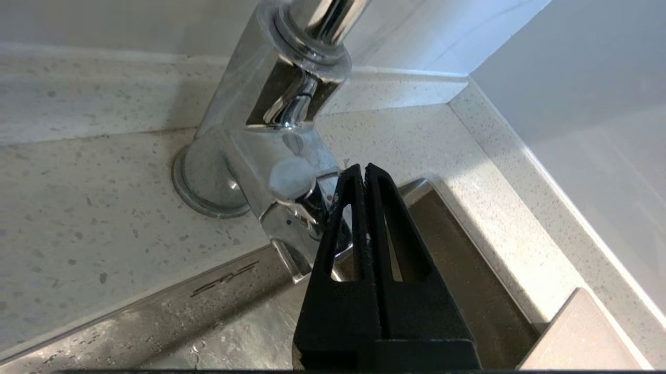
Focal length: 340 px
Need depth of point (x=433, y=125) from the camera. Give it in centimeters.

46.2cm.

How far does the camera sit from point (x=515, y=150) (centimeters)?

48.8cm.

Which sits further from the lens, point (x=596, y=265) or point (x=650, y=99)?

Point (x=596, y=265).

